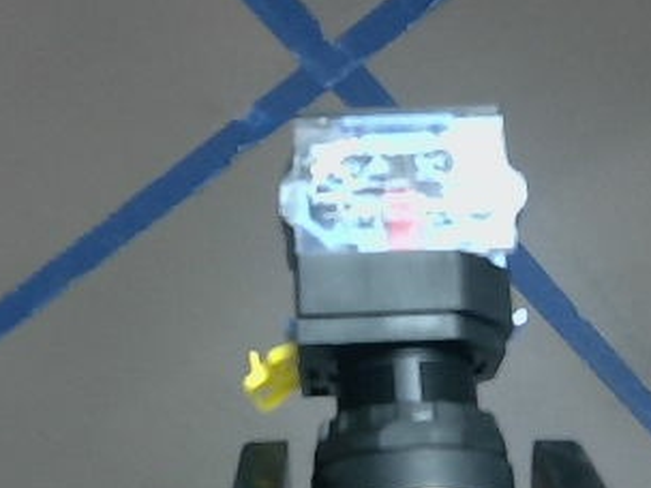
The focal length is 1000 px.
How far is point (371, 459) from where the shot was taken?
0.135m

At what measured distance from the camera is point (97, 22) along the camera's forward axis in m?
0.221

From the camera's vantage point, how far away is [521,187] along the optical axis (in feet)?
0.492

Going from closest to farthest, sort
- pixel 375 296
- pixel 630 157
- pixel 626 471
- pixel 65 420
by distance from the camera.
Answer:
1. pixel 375 296
2. pixel 630 157
3. pixel 65 420
4. pixel 626 471

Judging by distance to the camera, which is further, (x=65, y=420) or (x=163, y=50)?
(x=65, y=420)

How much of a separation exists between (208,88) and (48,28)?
38 mm

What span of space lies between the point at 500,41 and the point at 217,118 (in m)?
0.071

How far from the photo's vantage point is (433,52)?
0.242 m

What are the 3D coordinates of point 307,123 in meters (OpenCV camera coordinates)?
(-0.003, -0.019, 0.154)

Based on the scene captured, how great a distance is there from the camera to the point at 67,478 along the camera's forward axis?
31.2cm

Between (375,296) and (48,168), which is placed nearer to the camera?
(375,296)

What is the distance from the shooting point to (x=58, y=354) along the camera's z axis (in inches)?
10.97

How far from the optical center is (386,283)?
142 millimetres

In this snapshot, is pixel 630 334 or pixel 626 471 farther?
pixel 626 471

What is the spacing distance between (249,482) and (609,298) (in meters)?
0.196

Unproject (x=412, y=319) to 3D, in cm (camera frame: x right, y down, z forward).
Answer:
(1.2, 1.1, 14.1)

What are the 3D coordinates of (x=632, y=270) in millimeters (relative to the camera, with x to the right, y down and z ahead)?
(93, 8, 302)

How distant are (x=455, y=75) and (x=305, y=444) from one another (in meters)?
0.135

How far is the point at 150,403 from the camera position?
0.298m

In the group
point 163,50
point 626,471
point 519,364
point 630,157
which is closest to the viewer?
point 163,50

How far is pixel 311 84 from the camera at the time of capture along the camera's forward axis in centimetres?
24.1

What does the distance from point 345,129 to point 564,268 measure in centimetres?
16.0

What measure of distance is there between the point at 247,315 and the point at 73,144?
7.3 centimetres
